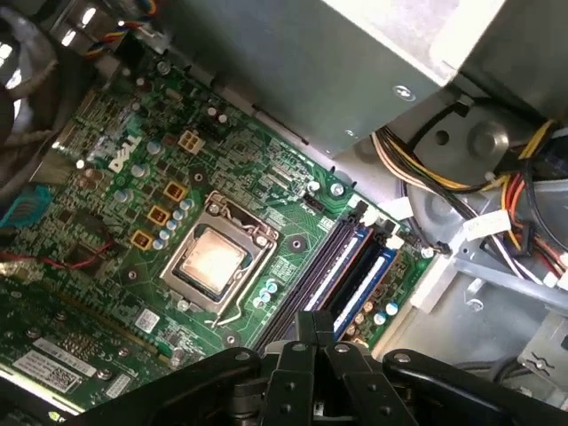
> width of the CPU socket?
5.1 centimeters
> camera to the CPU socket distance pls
21.8 centimeters
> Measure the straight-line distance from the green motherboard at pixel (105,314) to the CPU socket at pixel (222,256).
8.5 centimeters
